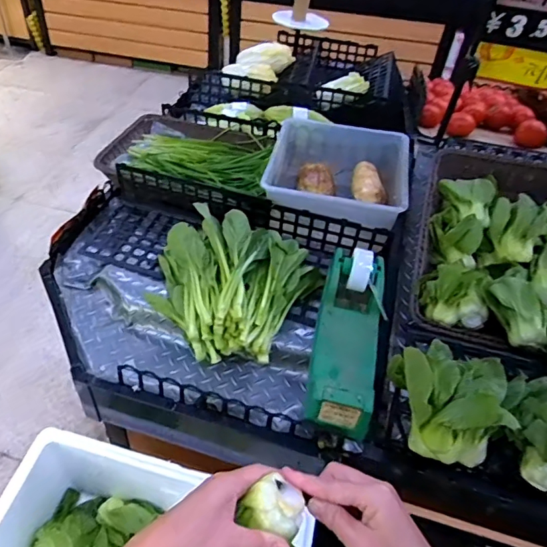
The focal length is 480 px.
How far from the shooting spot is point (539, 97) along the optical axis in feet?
4.498

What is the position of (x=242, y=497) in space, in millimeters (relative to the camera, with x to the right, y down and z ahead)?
(-28, 197, 436)

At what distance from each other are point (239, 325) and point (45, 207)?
6.118 ft

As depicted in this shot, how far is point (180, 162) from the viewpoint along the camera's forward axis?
115.8 cm

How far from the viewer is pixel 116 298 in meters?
0.964

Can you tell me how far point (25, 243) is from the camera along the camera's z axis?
209.8cm

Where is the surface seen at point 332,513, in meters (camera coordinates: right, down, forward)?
(0.049, 0.205, 0.430)

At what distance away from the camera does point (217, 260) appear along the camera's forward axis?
0.900 metres

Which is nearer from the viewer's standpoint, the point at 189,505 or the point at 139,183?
the point at 189,505

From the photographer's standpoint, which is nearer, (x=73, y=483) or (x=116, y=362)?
(x=116, y=362)

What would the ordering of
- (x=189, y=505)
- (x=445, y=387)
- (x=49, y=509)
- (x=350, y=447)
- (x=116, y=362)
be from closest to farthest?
(x=189, y=505) → (x=445, y=387) → (x=350, y=447) → (x=116, y=362) → (x=49, y=509)

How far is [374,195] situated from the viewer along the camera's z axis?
3.688 feet

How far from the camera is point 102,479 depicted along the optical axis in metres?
1.044

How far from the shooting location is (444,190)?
97.8 centimetres

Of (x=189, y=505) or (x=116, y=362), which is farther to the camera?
(x=116, y=362)

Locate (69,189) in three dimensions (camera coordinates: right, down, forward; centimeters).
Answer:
(-106.3, -43.7, 240.1)

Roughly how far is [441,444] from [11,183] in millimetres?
2480

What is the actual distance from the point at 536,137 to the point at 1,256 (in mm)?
2067

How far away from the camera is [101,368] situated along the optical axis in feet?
2.866

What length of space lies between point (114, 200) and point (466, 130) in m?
0.950

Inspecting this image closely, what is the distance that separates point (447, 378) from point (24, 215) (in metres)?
2.162

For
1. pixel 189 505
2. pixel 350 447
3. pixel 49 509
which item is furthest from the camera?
pixel 49 509

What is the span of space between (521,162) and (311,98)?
25.69 inches
